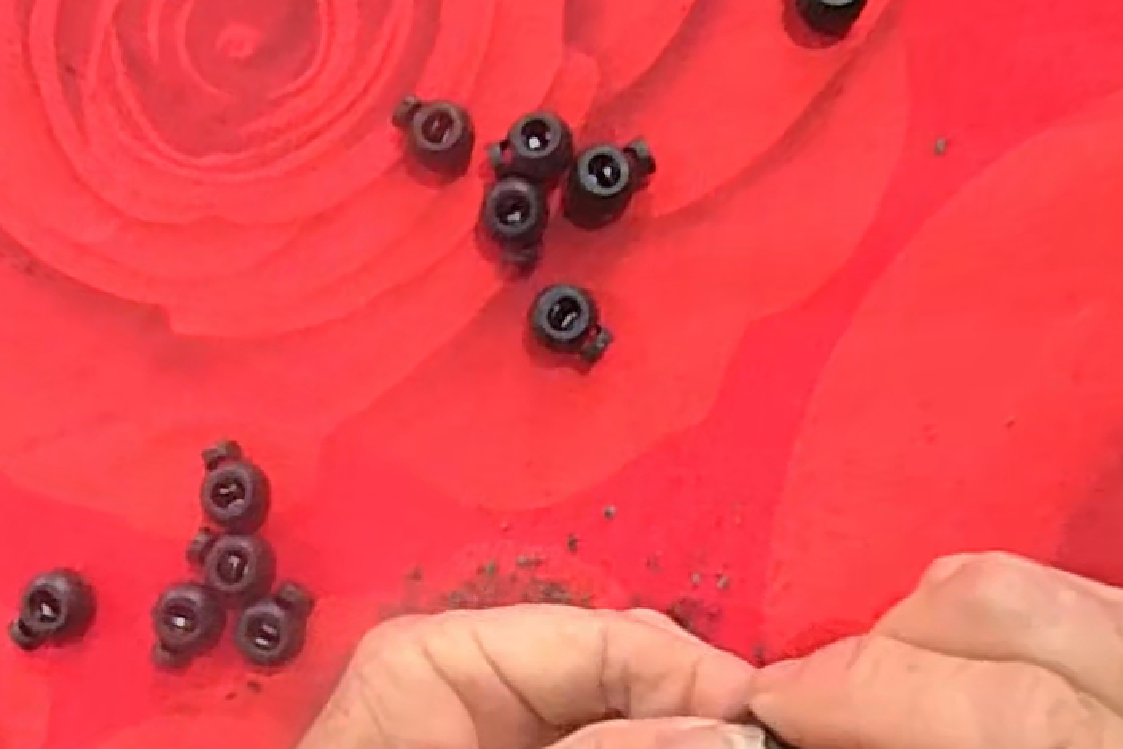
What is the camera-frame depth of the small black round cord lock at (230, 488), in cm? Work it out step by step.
Edges: (234, 443), (234, 534)
Actual span across the line of sight ≈ 2.1 cm
Apparent span = 534 - 443 = 91 px
Focal length ≈ 1020 px
Distance = focal length · actual span / apparent span = 1020 · 2.1 / 91 = 23.5 cm
